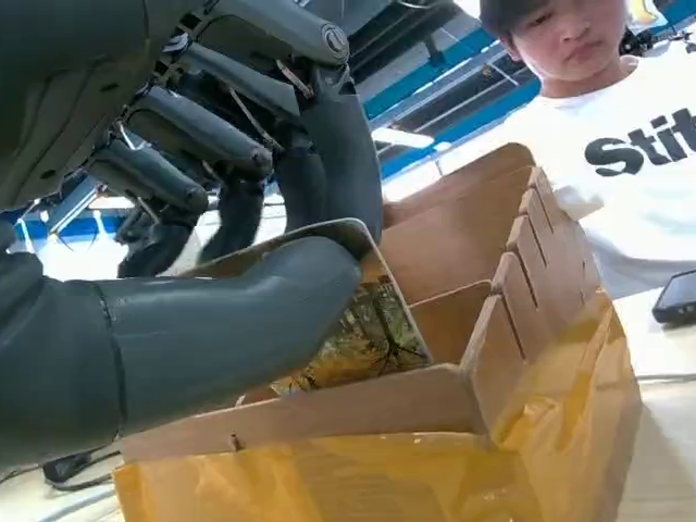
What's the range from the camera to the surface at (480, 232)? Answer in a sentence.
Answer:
The camera sees the surface at (480, 232) at a depth of 25 cm.
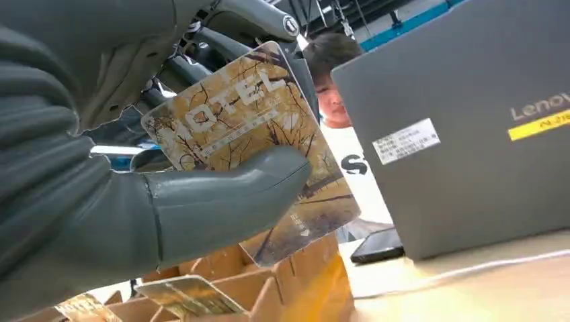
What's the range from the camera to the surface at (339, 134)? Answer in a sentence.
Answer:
The camera sees the surface at (339, 134) at a depth of 86 cm.
